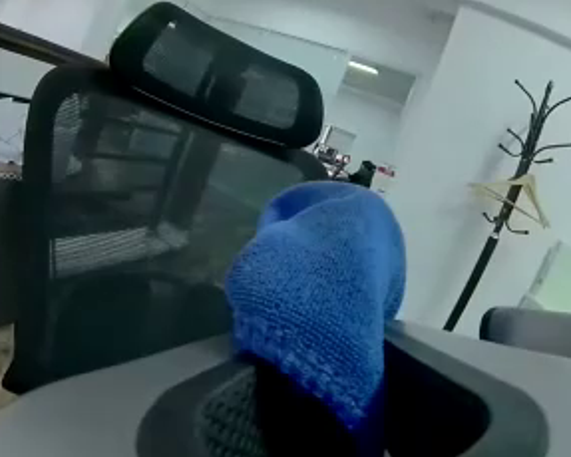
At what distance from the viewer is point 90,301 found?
45.5 centimetres

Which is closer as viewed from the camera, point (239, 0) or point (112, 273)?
point (112, 273)

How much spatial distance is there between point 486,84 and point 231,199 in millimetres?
1496

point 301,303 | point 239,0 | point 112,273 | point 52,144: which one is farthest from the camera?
point 239,0

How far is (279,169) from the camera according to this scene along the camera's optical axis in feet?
1.810

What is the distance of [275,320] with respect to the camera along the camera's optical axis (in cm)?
7.8

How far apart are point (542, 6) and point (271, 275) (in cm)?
200.8

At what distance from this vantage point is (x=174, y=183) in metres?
0.475

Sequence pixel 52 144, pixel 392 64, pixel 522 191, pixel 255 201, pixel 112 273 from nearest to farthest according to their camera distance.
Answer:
pixel 52 144 < pixel 112 273 < pixel 255 201 < pixel 522 191 < pixel 392 64

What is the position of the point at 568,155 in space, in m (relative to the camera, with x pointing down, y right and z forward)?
(-0.325, 1.440, 1.110)

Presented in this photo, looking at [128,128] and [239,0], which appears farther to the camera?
[239,0]

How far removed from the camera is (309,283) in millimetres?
81

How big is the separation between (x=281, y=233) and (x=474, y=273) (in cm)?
142.0

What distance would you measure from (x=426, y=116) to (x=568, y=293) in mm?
1206

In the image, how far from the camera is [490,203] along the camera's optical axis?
1284 mm

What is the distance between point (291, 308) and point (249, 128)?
0.466 meters

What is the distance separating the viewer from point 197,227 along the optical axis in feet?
1.677

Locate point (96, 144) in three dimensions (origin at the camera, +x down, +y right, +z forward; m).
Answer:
(-0.115, -0.281, 0.404)

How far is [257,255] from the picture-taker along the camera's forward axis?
0.087 metres

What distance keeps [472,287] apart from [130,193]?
1.366m

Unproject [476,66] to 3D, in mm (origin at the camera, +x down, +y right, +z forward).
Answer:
(-838, 995, 1231)

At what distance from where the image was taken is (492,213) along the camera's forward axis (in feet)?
4.232

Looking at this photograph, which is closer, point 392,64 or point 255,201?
point 255,201
